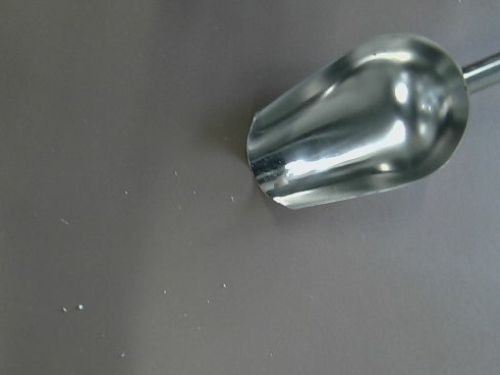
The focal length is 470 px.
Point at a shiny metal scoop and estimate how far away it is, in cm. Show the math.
Position in the image: (357, 120)
Edge pixels: (376, 37), (447, 160)
Size in pixels = √((447 − 376)² + (160 − 37)²) = 142 px
Actual size ≈ 9.5 cm
Depth = focal length × actual size ÷ size in pixels = 470 × 9.5 ÷ 142 = 31.4 cm
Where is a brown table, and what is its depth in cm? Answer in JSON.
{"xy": [227, 324], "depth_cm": 34.4}
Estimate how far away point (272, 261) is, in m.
0.345
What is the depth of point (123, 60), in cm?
33.1
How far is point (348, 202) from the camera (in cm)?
35.0
